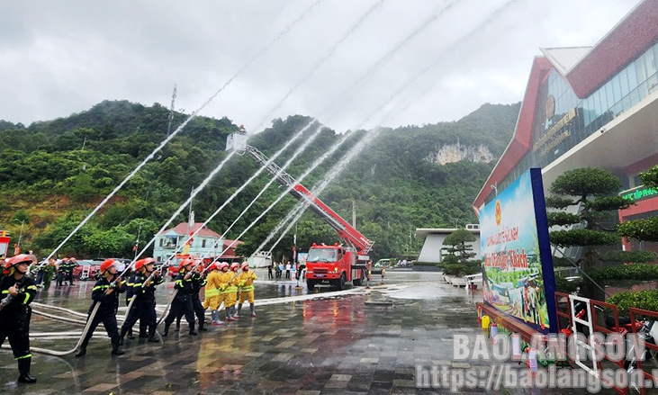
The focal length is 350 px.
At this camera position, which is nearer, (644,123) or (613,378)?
(613,378)

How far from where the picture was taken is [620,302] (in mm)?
5391

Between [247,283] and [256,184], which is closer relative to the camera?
[247,283]

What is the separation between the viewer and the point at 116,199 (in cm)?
5816

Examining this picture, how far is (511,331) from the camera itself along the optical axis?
6504 mm

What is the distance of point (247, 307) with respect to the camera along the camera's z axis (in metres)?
13.2

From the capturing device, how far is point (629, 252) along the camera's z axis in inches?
388

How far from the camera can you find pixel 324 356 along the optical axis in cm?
624

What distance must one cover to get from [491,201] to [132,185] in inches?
2531

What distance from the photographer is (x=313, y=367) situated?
5.59m

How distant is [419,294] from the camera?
1800 cm

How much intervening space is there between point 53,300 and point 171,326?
8071 mm

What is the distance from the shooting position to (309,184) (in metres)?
47.1

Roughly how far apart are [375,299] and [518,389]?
11.2 metres

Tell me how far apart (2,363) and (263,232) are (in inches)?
1648

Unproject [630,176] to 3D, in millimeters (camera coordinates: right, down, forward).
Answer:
(16079, -1104, 18656)

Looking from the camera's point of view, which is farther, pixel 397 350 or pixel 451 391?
pixel 397 350

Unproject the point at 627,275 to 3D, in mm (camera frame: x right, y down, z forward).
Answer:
(7167, 1878, 8391)

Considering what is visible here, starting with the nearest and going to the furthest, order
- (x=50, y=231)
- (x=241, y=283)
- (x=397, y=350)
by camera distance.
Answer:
(x=397, y=350), (x=241, y=283), (x=50, y=231)

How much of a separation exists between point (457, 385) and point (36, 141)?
9296cm

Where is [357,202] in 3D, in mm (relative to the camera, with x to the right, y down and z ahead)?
(6550, 1228, 79562)

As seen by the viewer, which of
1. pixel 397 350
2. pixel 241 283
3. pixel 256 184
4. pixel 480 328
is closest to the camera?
pixel 397 350

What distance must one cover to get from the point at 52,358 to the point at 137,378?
2.38 m
